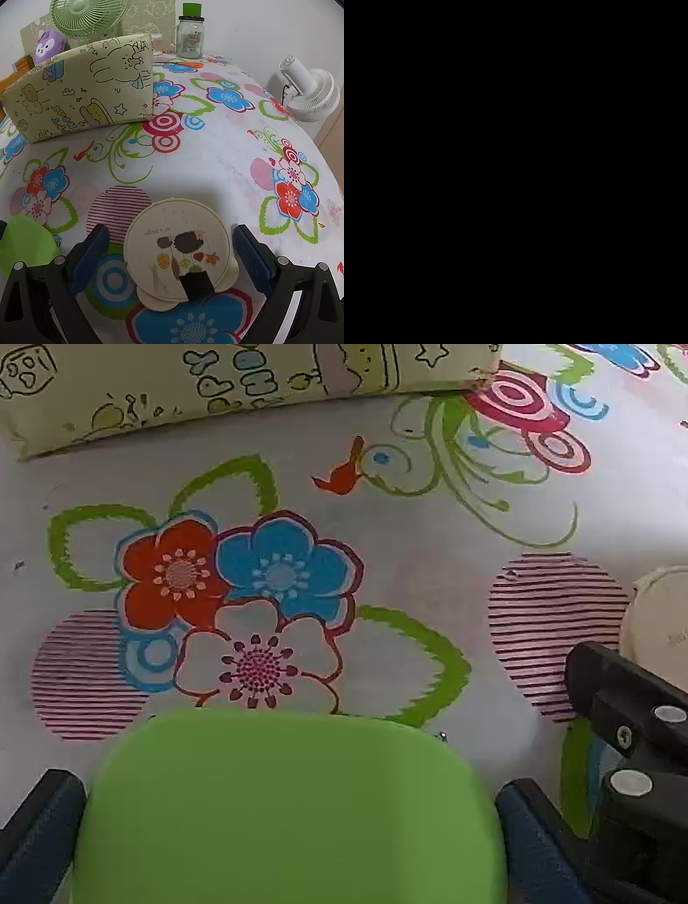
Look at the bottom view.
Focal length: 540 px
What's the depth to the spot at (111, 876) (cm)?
9.3 centimetres
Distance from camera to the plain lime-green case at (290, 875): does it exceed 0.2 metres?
no
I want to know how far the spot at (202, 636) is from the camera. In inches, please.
5.4 inches
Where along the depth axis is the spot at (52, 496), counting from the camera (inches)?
6.3 inches
